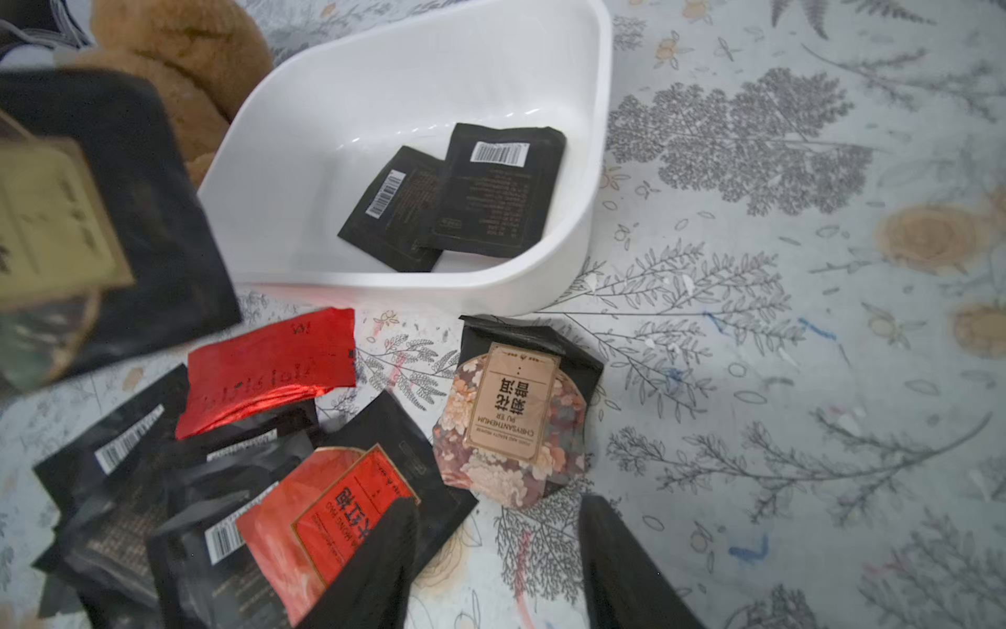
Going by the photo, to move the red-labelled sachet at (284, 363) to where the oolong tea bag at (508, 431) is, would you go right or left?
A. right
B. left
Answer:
A
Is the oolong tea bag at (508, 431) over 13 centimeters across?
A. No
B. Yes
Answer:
A
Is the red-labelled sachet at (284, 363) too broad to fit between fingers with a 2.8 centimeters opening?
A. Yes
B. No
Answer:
A
